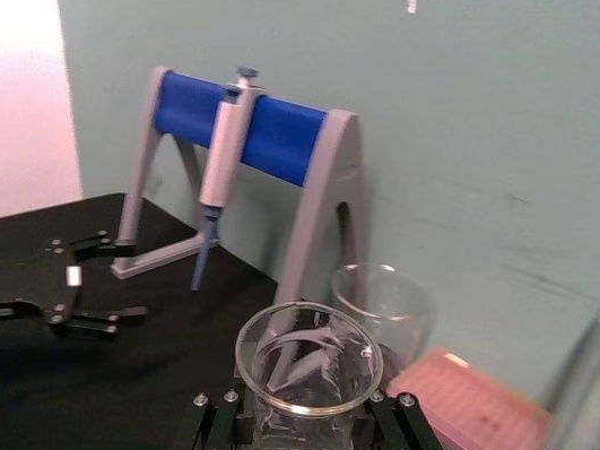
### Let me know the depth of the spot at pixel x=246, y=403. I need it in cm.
14.0 cm

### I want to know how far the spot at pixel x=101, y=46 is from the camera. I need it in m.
0.822 m

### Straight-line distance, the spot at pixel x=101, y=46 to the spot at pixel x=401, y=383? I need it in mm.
791 mm

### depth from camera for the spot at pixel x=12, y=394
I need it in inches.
15.9 in

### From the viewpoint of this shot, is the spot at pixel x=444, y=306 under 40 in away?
yes

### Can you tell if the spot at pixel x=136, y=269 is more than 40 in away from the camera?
no

